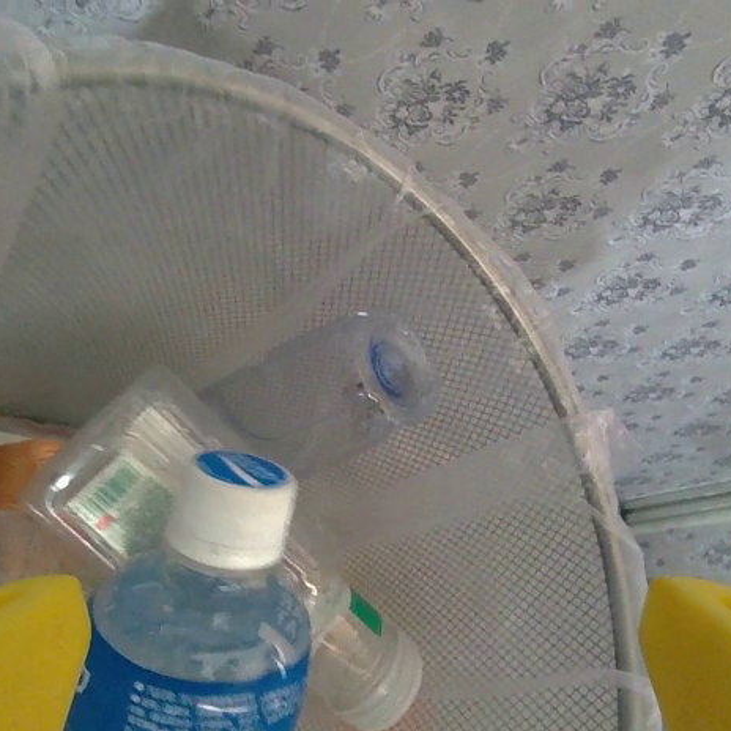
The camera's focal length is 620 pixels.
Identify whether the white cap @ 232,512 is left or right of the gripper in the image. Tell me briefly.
Left, that's it.
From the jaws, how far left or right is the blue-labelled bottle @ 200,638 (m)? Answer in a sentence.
My estimate is 0.039 metres to the left.
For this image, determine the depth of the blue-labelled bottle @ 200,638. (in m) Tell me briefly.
Estimated at 0.148 metres.
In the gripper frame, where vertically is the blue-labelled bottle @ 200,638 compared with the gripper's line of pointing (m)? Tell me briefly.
Estimate: 0.048 metres down.
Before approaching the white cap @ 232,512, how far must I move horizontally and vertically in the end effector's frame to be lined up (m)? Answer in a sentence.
The gripper should go 0.033 metres to the left and 0.026 metres down.
